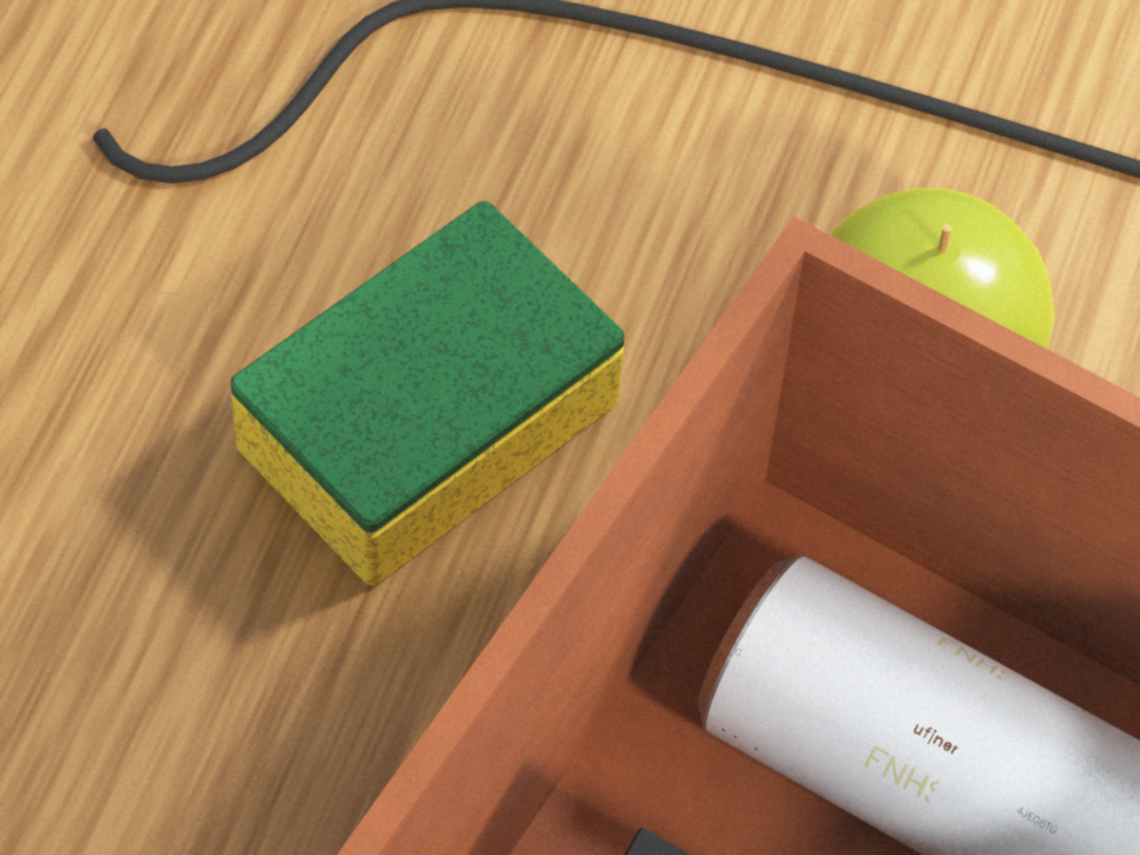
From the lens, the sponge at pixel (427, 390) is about 91.4 cm away.
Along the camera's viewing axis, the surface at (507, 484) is 93.9 cm out.
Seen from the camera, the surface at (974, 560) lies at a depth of 91.2 cm.
